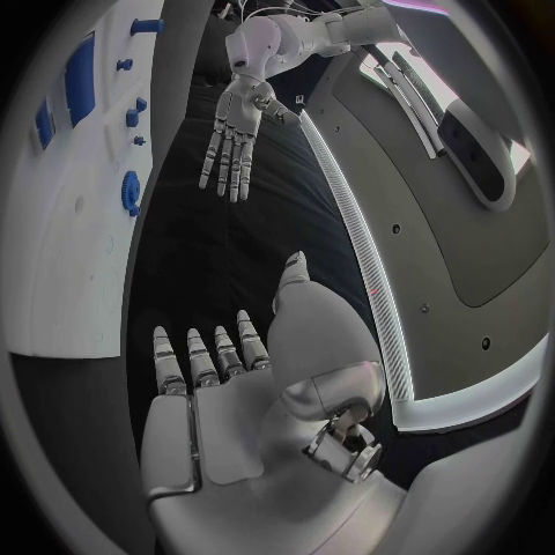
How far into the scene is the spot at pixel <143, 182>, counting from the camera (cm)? It's 27.8 centimetres away.
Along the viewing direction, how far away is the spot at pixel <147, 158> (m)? I'd estimate 0.259 metres.
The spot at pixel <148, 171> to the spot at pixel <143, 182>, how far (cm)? About 3.2 centimetres apart.
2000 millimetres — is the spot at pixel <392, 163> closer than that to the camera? Yes
